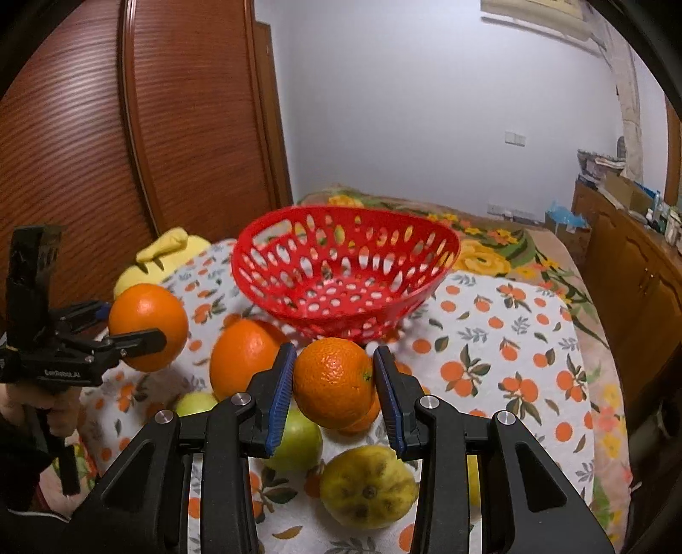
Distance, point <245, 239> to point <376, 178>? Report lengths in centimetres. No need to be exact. approximately 203 centimetres
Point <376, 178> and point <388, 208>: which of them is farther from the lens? point <376, 178>
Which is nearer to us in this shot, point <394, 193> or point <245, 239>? point <245, 239>
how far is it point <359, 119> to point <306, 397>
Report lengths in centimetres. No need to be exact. approximately 222 centimetres
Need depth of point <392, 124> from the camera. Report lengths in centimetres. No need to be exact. approximately 176 centimetres
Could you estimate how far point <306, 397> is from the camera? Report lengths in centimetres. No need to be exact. approximately 10 centimetres
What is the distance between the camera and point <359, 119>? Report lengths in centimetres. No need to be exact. approximately 184 centimetres
